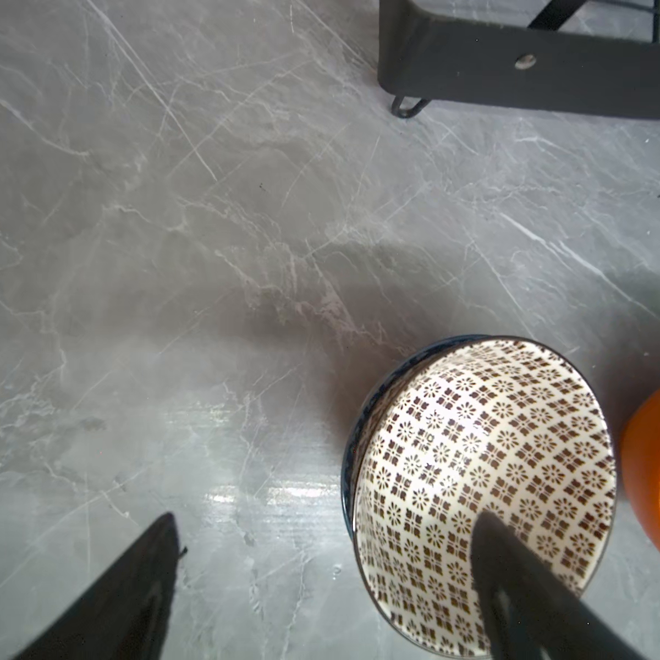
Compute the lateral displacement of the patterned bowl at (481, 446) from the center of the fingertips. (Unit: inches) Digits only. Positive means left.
-2.9
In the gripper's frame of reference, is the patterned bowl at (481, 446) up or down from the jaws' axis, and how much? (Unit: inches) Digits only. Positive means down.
1.7
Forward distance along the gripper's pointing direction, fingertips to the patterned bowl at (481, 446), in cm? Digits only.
7.3
